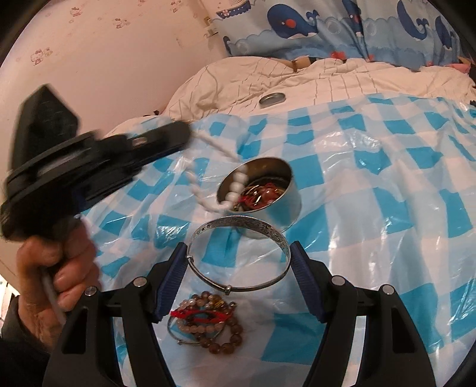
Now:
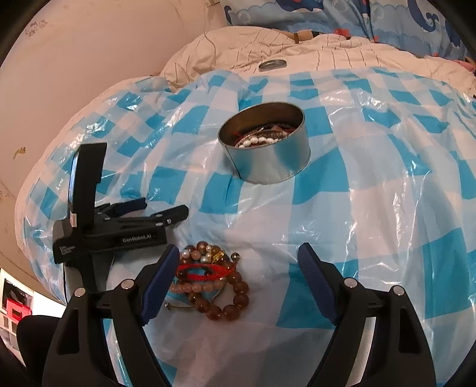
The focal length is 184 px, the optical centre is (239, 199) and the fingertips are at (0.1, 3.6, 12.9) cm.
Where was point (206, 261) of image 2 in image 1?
[209, 308]
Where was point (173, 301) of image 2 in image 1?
[184, 338]
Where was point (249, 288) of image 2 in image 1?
[242, 329]
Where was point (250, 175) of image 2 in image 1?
[246, 230]
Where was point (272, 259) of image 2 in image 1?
[262, 309]
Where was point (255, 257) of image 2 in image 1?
[248, 307]
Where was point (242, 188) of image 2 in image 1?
[240, 242]
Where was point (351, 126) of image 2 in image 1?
[341, 175]
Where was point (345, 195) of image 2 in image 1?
[326, 253]
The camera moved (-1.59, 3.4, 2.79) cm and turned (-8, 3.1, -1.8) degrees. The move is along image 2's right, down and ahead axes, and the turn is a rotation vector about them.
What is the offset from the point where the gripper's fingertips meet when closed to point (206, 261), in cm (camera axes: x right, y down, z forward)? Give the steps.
In image 1: (209, 308)
Lens distortion: too large to triangulate
Estimated depth ≈ 14.9 cm
Right of the camera ≈ -2.8 cm
Down from the camera ≈ 5.3 cm
Offset = (right, down, depth) - fingertips = (-2.8, 5.3, 14.9) - (0.1, 3.6, 12.9) = (-2.9, 1.7, 2.0) cm
Between the fingers? no
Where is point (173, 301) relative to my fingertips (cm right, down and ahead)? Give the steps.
In image 1: (184, 338)
Lens distortion: too large to triangulate
Estimated depth ≈ 13.3 cm
Right of the camera ≈ -5.6 cm
Down from the camera ≈ 8.7 cm
Offset = (right, down, depth) - fingertips = (-5.6, 8.7, 13.3) - (0.1, 3.6, 12.9) = (-5.7, 5.1, 0.4) cm
Between the fingers? no
